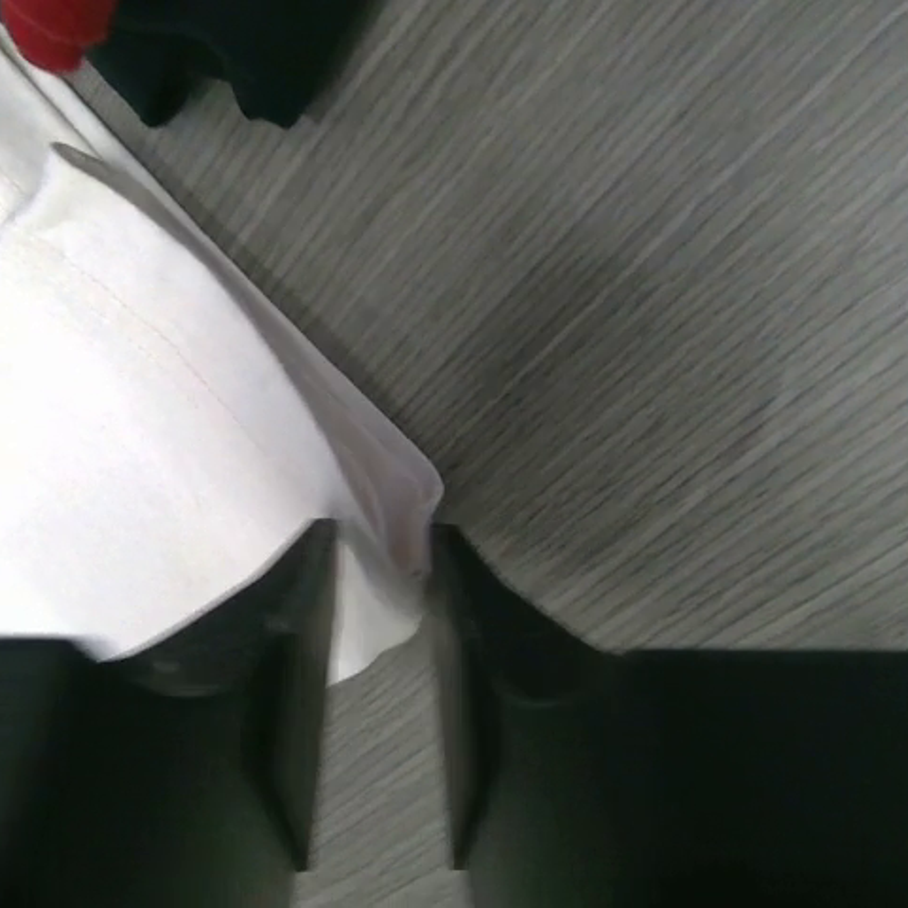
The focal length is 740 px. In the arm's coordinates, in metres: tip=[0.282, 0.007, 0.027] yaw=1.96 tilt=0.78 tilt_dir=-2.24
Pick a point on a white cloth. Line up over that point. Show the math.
White cloth: pixel (123, 434)
Where the gripper would land: (399, 529)
Offset right in the image ≈ -0.072 m
Offset up in the image ≈ 0.014 m
Image right, in the arm's axes = (cos(yaw), sin(yaw)) = (cos(1.96), sin(1.96)) = (-0.379, 0.925)
Image up, in the arm's axes = (-sin(yaw), cos(yaw)) = (-0.925, -0.379)
Move = offset right × image right + offset up × image up = -0.072 × (-0.379, 0.925) + 0.014 × (-0.925, -0.379) = (0.014, -0.072) m
Target = tip + move = (0.282, 0.007) + (0.014, -0.072) = (0.296, -0.065) m
Length of the move = √(0.014² + (-0.072)²) = 0.073 m
Lined up already (within 0.02 m)? 0.073 ≥ 0.02, so no
